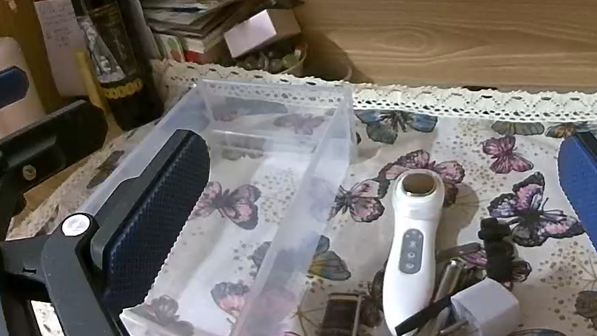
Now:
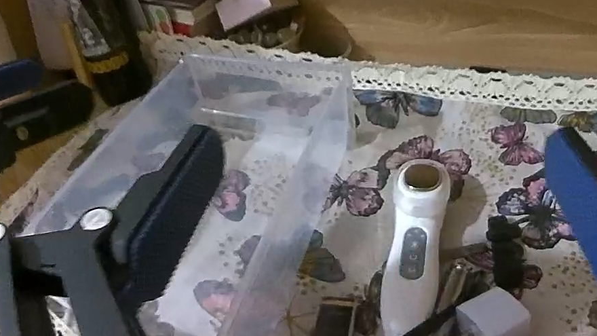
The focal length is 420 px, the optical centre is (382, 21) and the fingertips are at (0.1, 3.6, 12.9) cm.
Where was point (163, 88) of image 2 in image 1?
[177, 112]
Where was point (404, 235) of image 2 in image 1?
[403, 236]
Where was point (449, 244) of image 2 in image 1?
[445, 244]
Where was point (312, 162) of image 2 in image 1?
[317, 176]
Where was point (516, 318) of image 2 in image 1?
[506, 304]
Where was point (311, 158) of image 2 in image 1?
[316, 172]
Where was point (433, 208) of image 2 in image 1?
[429, 212]
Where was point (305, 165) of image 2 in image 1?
[311, 179]
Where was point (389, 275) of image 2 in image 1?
[389, 272]
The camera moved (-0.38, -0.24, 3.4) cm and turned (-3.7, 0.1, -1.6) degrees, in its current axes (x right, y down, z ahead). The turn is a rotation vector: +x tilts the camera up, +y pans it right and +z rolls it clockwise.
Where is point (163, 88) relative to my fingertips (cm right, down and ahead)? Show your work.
In image 1: (177, 112)
Lens distortion: too large to triangulate
Depth by eye ≈ 31.8 cm
Right of the camera ≈ -18.5 cm
Down from the camera ≈ 5.7 cm
From the fingertips = (right, down, depth) - fingertips = (-18.5, 5.7, 31.8) - (0.1, 3.6, 12.9) = (-18.6, 2.1, 18.9) cm
Would closing now pinch that exact spot? no
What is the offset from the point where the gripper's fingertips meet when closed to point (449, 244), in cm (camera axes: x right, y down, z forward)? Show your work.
In image 1: (445, 244)
Lens distortion: too large to triangulate
Depth by eye ≈ 25.6 cm
Right of the camera ≈ 4.6 cm
Down from the camera ≈ 15.3 cm
From the fingertips = (right, down, depth) - fingertips = (4.6, 15.3, 25.6) - (0.1, 3.6, 12.9) = (4.5, 11.7, 12.7) cm
Would closing now pinch that exact spot? no
